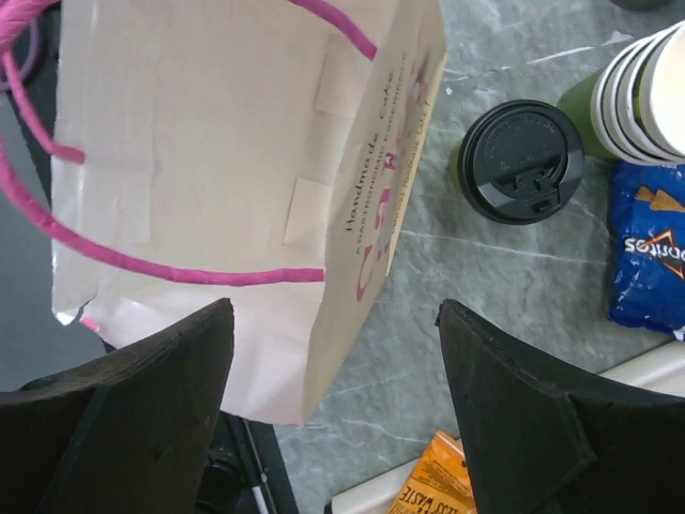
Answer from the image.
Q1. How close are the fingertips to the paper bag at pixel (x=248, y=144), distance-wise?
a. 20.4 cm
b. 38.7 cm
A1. a.

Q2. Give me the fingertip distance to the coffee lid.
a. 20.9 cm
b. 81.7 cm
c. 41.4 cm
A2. a.

